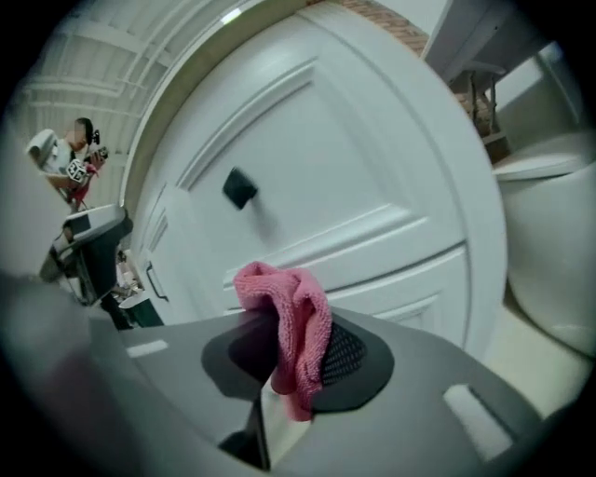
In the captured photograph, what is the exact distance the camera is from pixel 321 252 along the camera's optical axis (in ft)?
0.36

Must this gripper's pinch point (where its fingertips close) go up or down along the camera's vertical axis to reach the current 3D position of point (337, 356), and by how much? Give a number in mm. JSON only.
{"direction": "down", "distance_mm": 19}

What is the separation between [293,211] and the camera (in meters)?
0.12

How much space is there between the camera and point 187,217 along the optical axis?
16.4cm

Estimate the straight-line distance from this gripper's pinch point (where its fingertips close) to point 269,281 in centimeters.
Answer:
3.6

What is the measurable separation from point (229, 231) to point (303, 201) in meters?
0.09

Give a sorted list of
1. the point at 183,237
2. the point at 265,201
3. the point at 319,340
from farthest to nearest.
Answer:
the point at 183,237, the point at 265,201, the point at 319,340

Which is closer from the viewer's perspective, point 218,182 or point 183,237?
point 218,182

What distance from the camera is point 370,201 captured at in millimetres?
94

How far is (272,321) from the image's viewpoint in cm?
7.9

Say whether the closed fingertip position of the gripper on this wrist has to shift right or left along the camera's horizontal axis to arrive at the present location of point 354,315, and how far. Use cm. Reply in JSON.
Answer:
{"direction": "right", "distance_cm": 4.2}

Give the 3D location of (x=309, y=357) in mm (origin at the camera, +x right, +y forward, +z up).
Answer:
(6, 73, -76)

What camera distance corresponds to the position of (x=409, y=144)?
73 mm

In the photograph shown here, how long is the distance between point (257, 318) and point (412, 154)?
0.15 m

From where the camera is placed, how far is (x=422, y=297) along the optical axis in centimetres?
8.9

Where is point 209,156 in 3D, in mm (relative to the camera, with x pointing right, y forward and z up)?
(-98, 125, 87)

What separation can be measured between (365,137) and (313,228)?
8.0 cm

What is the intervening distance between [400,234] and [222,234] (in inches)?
6.77

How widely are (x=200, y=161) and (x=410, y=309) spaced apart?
0.842 feet

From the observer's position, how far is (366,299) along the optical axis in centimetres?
10.6

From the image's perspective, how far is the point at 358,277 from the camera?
4.14 inches

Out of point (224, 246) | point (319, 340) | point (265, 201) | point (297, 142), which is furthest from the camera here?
point (224, 246)

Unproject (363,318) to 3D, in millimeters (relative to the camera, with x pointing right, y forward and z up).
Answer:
(39, 75, -50)

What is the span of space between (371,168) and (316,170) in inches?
1.59

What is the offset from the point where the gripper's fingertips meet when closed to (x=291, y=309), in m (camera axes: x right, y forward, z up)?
(0.002, -0.028, 0.009)

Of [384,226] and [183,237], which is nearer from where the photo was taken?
[384,226]

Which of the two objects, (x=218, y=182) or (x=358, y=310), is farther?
(x=218, y=182)
